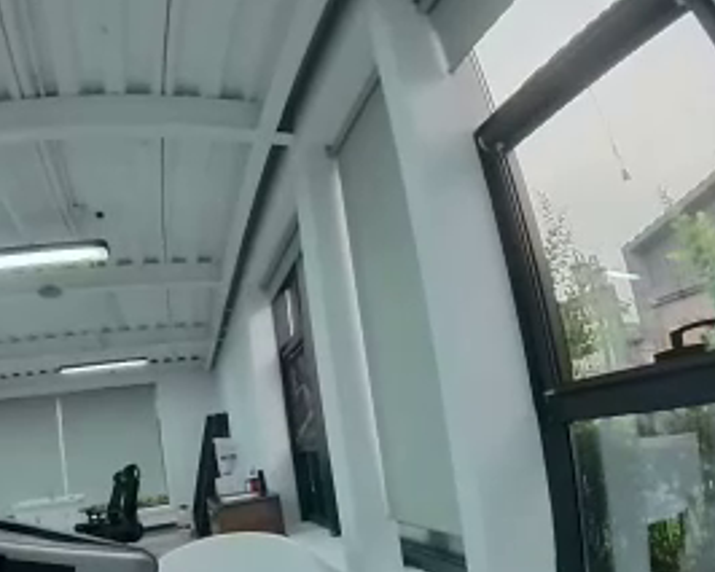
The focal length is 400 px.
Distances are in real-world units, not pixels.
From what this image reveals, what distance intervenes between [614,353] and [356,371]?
3.841ft

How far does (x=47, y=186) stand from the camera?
2.46 metres

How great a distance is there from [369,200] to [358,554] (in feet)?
5.25

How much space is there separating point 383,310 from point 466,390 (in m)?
0.81

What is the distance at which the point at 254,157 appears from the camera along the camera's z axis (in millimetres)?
2440

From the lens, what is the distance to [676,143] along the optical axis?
0.81 meters

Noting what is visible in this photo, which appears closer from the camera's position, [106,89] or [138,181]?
[106,89]

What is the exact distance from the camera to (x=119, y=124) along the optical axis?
1997 mm

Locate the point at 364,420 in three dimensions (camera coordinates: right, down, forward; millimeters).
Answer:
(27, 602, 1770)

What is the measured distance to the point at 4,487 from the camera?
4146 mm

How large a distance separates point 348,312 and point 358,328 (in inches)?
3.68

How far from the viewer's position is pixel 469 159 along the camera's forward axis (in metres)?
1.27

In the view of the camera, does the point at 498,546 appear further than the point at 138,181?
No

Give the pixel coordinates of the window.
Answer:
[708,388]

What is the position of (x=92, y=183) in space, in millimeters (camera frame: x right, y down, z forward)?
(-1750, -764, 2587)

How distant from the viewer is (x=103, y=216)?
2.93 m

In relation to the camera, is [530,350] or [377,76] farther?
[377,76]

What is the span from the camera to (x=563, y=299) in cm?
108.6
